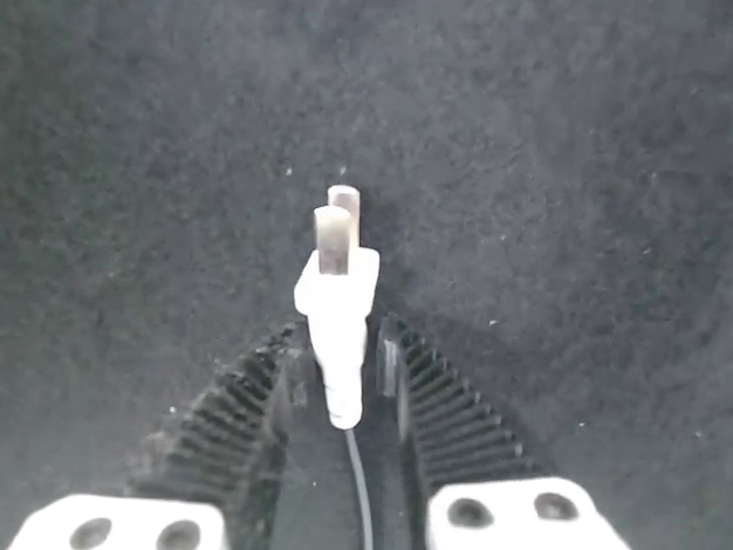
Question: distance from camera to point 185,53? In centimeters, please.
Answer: The camera sees point 185,53 at a depth of 10.1 centimeters.

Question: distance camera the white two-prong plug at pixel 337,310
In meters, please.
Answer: The z-distance from the camera to the white two-prong plug at pixel 337,310 is 0.108 meters.

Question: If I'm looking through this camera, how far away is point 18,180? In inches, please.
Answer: Point 18,180 is at a depth of 4.3 inches.

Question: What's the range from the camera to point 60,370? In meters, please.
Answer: Point 60,370 lies at roughly 0.124 meters from the camera.

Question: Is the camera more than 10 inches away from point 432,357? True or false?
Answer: false

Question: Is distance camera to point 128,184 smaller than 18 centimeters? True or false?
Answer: true

